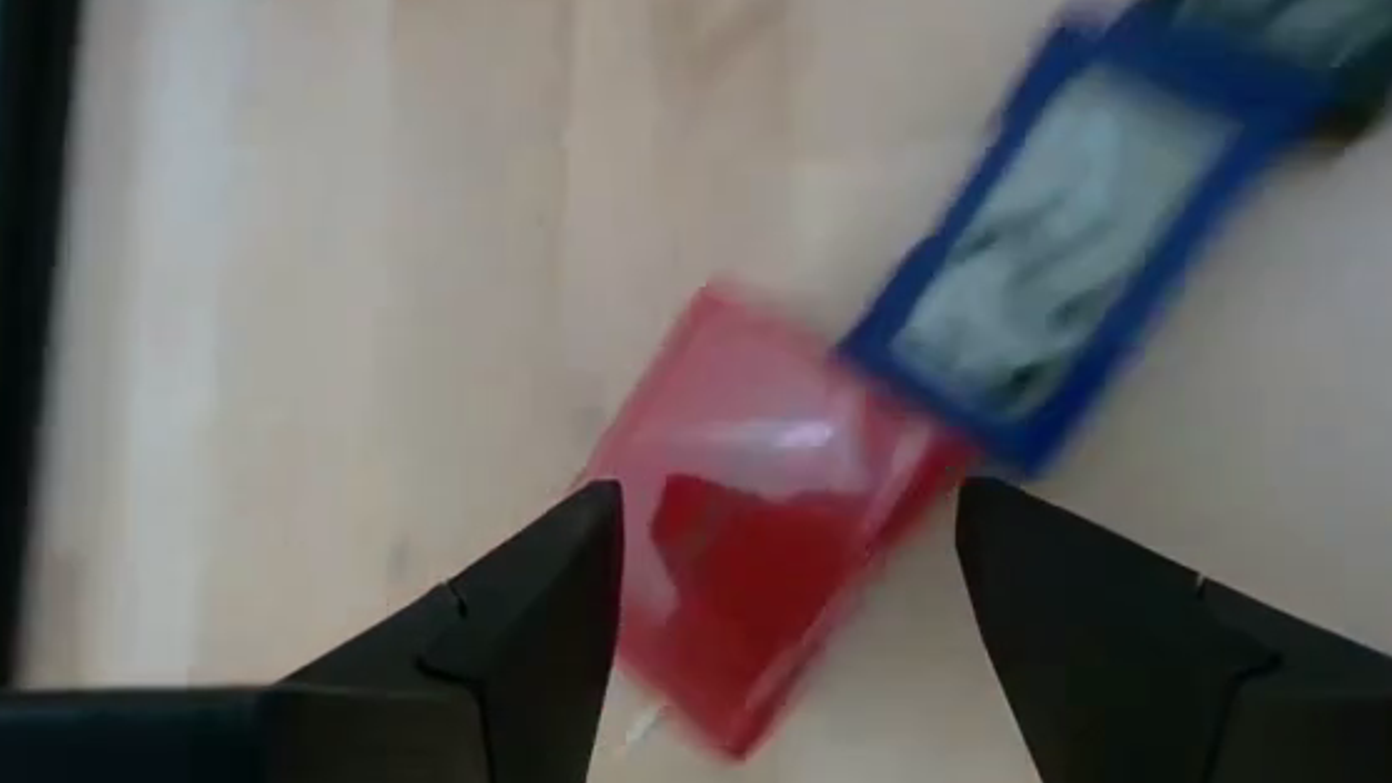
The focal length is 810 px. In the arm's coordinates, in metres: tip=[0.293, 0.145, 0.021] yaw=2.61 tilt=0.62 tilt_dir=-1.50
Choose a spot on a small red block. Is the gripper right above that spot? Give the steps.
Small red block: pixel (767, 529)
Going straight down, the gripper lands at: (794, 506)
Gap right in the image ≈ -0.004 m
Gap up in the image ≈ -0.003 m
Image right, in the arm's axes = (cos(yaw), sin(yaw)) = (cos(2.61), sin(2.61)) = (-0.862, 0.507)
Image up, in the arm's axes = (-sin(yaw), cos(yaw)) = (-0.507, -0.862)
Move = gap right × image right + gap up × image up = -0.004 × (-0.862, 0.507) + (-0.003) × (-0.507, -0.862) = (0.005, 0.001) m
Target = tip + move = (0.293, 0.145) + (0.005, 0.001) = (0.298, 0.146) m
Distance to move = √(0.005² + 0.001²) = 0.005 m
Lined up (within 0.02 m)? 0.005 < 0.02, so yes
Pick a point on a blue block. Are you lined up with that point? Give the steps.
Blue block: pixel (1068, 258)
Going straight down, the gripper lands at: (794, 506)
Gap right in the image ≈ 0.038 m
Gap up in the image ≈ 0.035 m
Image right, in the arm's axes = (cos(yaw), sin(yaw)) = (cos(2.61), sin(2.61)) = (-0.862, 0.507)
Image up, in the arm's axes = (-sin(yaw), cos(yaw)) = (-0.507, -0.862)
Move = gap right × image right + gap up × image up = 0.038 × (-0.862, 0.507) + 0.035 × (-0.507, -0.862) = (-0.051, -0.011) m
Target = tip + move = (0.293, 0.145) + (-0.051, -0.011) = (0.242, 0.134) m
Distance to move = √((-0.051)² + (-0.011)²) = 0.052 m
Lined up (within 0.02 m)? 0.052 ≥ 0.02, so no
